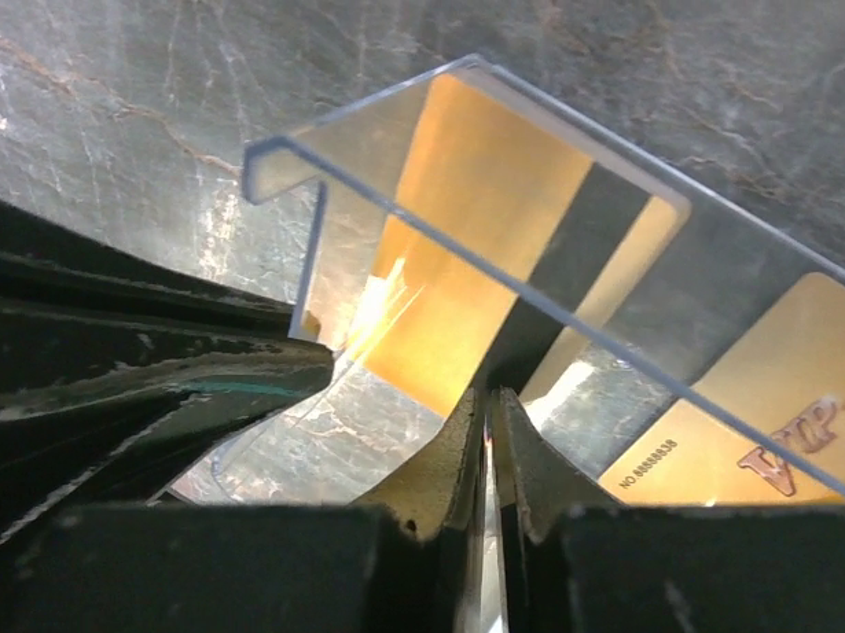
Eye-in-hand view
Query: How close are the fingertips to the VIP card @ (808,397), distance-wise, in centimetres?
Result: 7.4 centimetres
